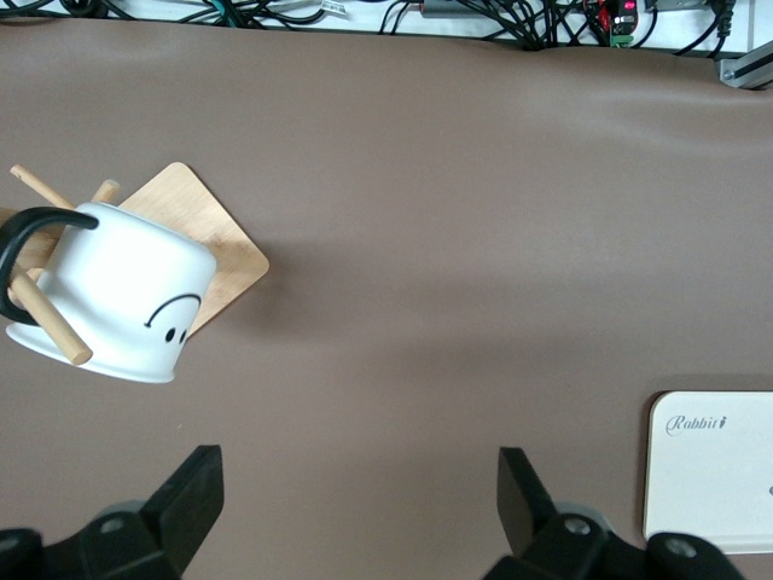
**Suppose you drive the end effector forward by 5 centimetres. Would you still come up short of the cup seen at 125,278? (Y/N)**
Y

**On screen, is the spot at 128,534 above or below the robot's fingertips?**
Below

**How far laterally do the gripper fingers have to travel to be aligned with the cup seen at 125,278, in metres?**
Left by 0.14 metres

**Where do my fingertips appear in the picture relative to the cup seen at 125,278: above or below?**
Below

